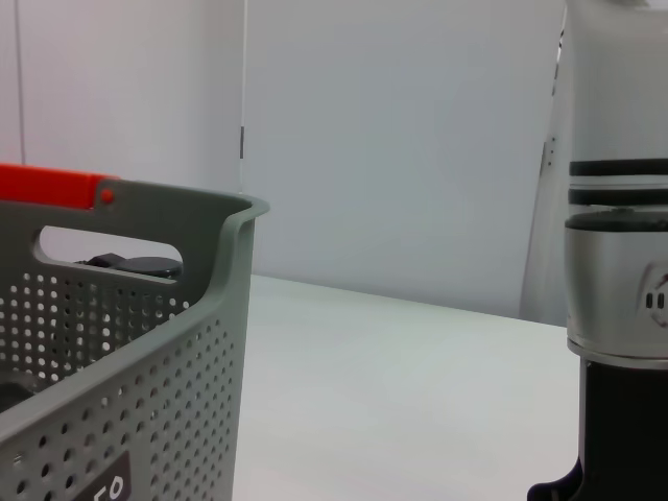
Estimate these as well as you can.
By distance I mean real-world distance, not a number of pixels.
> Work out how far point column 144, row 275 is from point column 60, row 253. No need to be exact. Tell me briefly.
Somewhere around 189 mm.
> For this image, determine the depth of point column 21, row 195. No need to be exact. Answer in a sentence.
I'd say 434 mm.
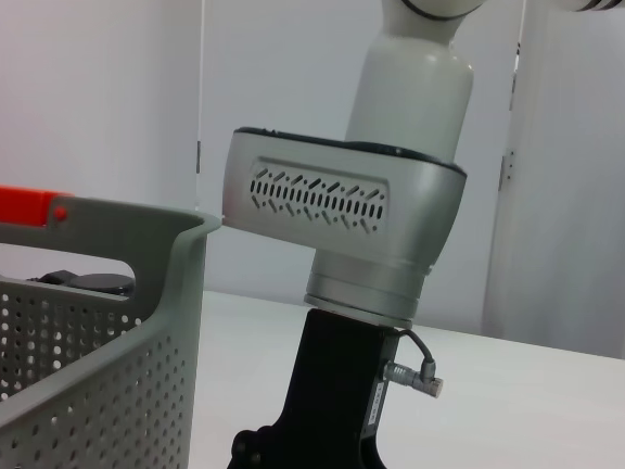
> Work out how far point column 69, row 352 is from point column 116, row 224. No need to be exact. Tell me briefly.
Somewhere around 97 mm.
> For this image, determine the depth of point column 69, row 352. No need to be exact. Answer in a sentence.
I'd say 438 mm.
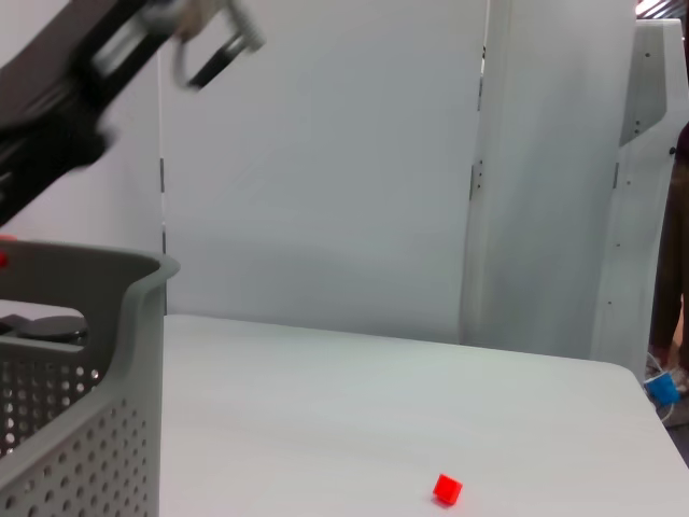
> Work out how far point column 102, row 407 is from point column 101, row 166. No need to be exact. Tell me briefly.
Somewhere around 513 mm.
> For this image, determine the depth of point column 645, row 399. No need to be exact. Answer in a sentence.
I'd say 669 mm.
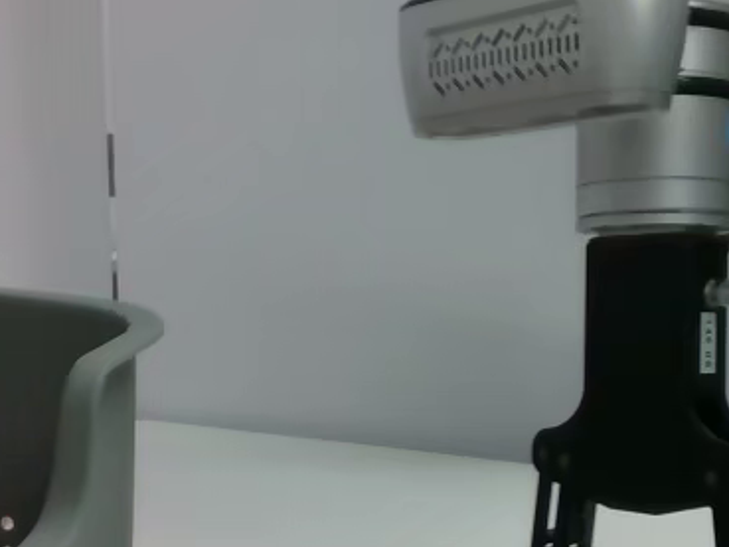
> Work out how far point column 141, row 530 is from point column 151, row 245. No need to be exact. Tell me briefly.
Somewhere around 251 mm.
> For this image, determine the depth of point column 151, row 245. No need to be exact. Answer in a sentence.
I'd say 856 mm.
